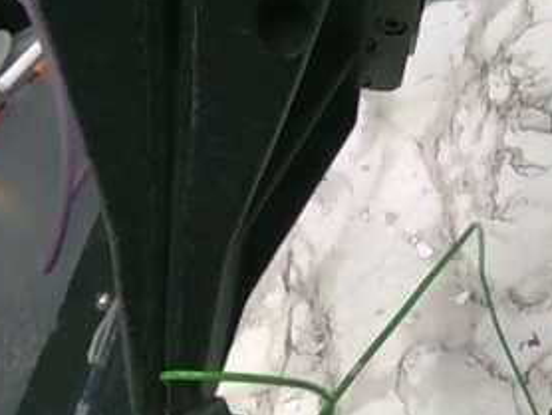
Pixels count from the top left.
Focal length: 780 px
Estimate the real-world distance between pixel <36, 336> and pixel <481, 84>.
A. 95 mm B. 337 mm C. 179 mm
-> B.
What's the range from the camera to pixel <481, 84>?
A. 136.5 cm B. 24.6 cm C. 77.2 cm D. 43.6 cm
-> D.
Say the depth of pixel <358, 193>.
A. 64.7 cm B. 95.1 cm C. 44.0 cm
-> C.
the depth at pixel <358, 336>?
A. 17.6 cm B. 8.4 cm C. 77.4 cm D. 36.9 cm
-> D.
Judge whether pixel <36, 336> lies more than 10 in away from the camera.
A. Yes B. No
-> A.
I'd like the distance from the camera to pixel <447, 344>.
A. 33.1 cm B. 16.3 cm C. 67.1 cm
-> A.
